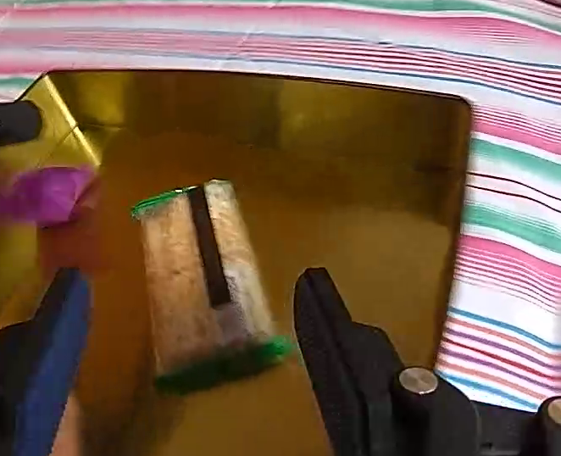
Ranking pixel (x=297, y=372) and pixel (x=132, y=230) by depth, the farther comes out as pixel (x=132, y=230).
Relative to the camera, pixel (x=279, y=25) sits at a depth of fifteen inches.
The camera sees pixel (x=8, y=408) at a depth of three inches.
From the lens, pixel (x=0, y=205) is about twelve inches away.
The vector from pixel (x=279, y=25) to pixel (x=50, y=91) has a length of seven inches.
Ranking pixel (x=50, y=91) and pixel (x=294, y=380) by depth, the farther comes out as pixel (x=50, y=91).
The vector from pixel (x=0, y=205) to pixel (x=132, y=230) has a length of four inches.
